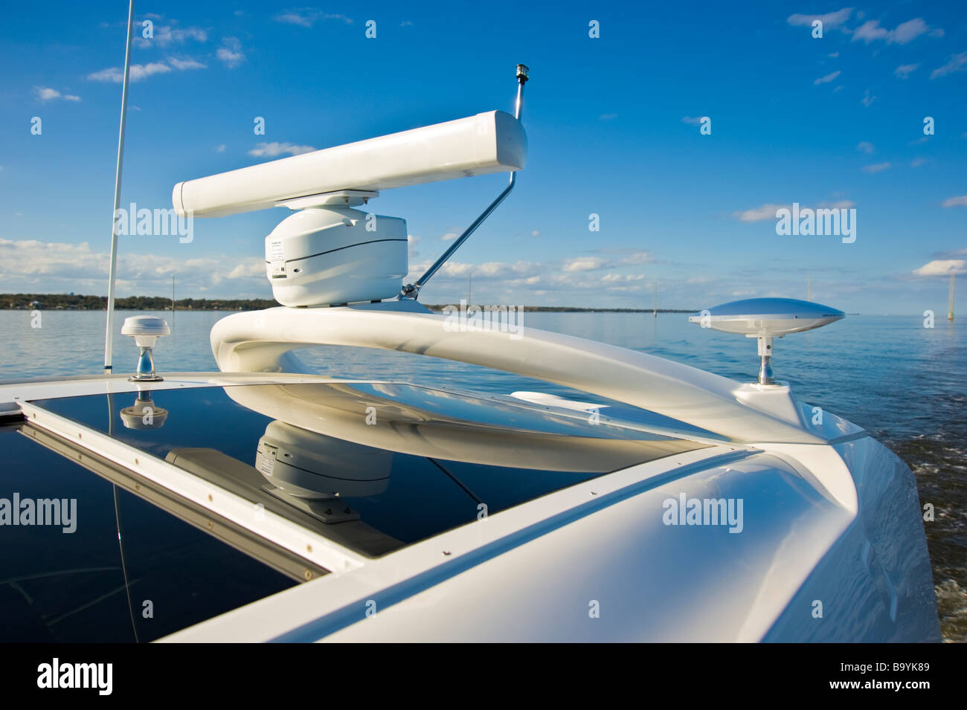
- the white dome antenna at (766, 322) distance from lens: 1.5 m
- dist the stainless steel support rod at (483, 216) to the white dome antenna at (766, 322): 0.8 m
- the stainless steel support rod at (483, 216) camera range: 2.0 m
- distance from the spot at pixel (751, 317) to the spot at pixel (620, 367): 0.3 m
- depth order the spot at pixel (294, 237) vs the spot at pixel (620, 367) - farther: The spot at pixel (294, 237)
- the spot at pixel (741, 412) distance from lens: 1.5 m
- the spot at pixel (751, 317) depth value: 1.5 m
